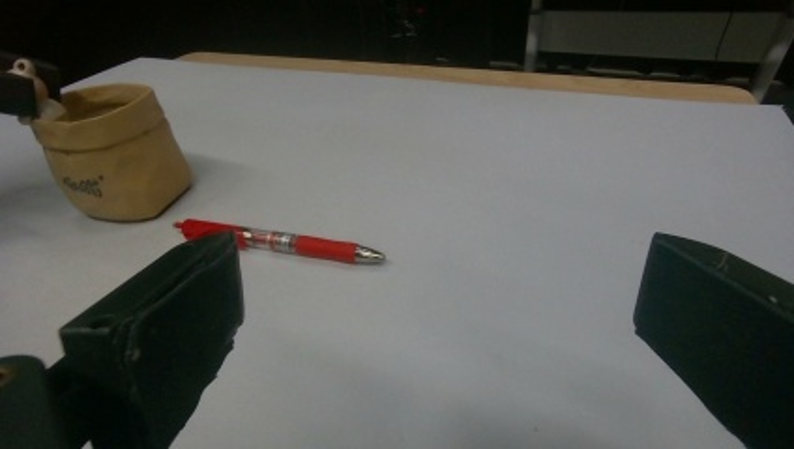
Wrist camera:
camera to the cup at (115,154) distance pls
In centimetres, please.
Roughly 25.5 cm from the viewpoint.

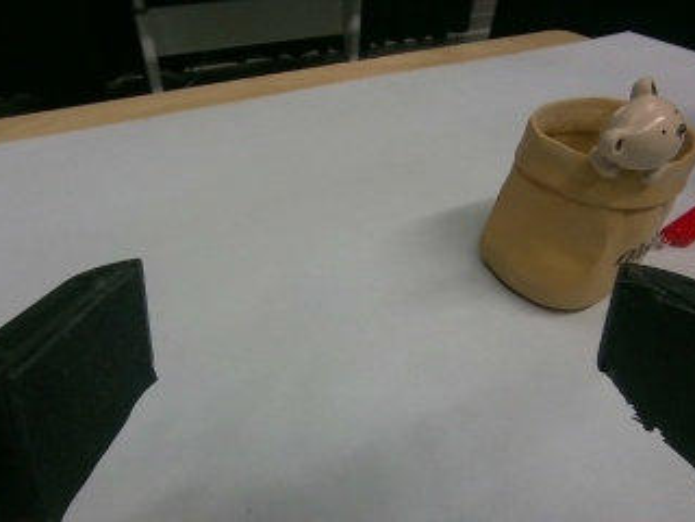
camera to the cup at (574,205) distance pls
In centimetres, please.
Roughly 19.8 cm from the viewpoint.

